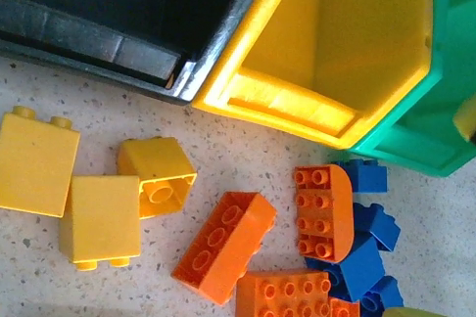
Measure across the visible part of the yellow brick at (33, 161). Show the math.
Physical span ≈ 3.8 cm
Opposite edges: (21, 211), (43, 122)
Span in pixels = √((43 - 21)² + (211 - 122)²) = 92 px
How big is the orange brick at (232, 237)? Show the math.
Physical span ≈ 6.4 cm
Opposite edges: (196, 292), (260, 195)
Span in pixels = √((260 - 196)² + (292 - 195)²) = 116 px
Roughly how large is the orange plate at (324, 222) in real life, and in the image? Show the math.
Physical span ≈ 6.2 cm
Opposite edges: (322, 166), (327, 260)
Span in pixels = √((327 - 322)² + (260 - 166)²) = 94 px
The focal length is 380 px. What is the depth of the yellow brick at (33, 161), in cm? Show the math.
Distance = focal length × physical span / span in pixels = 380 × 3.8 / 92 = 15.7 cm
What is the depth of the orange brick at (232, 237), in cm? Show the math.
Distance = focal length × physical span / span in pixels = 380 × 6.4 / 116 = 21.0 cm
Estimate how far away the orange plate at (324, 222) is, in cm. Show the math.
Distance = focal length × physical span / span in pixels = 380 × 6.2 / 94 = 25.1 cm
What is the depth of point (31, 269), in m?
0.186
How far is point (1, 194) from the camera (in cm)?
15.2
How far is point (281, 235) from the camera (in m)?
0.263
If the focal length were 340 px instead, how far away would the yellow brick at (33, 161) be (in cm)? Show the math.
Distance = focal length × physical span / span in pixels = 340 × 3.8 / 92 = 14.0 cm
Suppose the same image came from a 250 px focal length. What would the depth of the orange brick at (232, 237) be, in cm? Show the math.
Distance = focal length × physical span / span in pixels = 250 × 6.4 / 116 = 13.8 cm
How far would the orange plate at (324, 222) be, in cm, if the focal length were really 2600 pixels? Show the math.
Distance = focal length × physical span / span in pixels = 2600 × 6.2 / 94 = 171.5 cm
